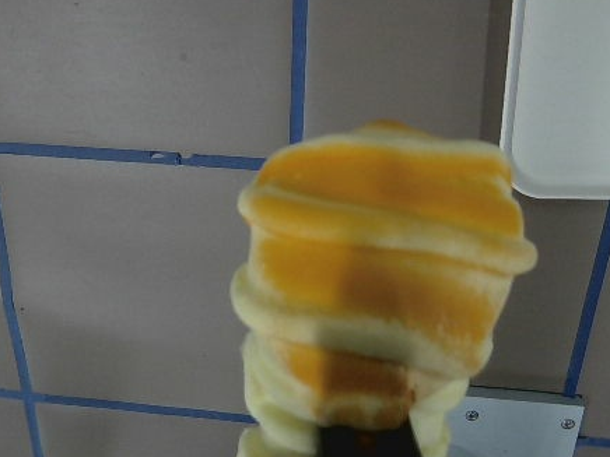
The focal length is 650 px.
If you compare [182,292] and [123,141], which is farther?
[182,292]

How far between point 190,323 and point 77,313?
10.0 centimetres

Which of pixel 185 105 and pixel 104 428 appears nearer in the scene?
pixel 185 105

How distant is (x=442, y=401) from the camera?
0.520 feet

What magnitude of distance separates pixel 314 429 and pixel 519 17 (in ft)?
1.177

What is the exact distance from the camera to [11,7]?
45.9cm

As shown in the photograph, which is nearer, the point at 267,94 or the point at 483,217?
the point at 483,217

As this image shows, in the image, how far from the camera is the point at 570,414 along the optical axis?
54.6cm

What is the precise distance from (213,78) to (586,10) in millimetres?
259

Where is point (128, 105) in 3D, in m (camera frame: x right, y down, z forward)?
(-0.132, -0.092, 0.481)

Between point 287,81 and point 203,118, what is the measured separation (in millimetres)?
70

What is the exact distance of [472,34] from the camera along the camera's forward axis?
1.414 feet

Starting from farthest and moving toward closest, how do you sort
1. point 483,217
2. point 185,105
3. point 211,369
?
point 211,369 → point 185,105 → point 483,217

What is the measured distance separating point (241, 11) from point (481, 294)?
345 millimetres

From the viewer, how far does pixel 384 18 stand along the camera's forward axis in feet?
1.422

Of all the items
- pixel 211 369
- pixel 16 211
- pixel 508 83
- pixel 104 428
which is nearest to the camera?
pixel 508 83

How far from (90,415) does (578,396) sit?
440 millimetres

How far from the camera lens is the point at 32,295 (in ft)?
1.857

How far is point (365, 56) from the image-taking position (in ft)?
1.462

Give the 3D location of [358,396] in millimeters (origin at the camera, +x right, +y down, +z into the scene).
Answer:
(12, 37, 144)

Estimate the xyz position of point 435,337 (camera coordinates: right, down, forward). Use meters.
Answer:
(0.030, 0.025, 0.148)

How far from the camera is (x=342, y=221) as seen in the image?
0.484 ft

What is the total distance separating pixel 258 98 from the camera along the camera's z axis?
1.534 feet
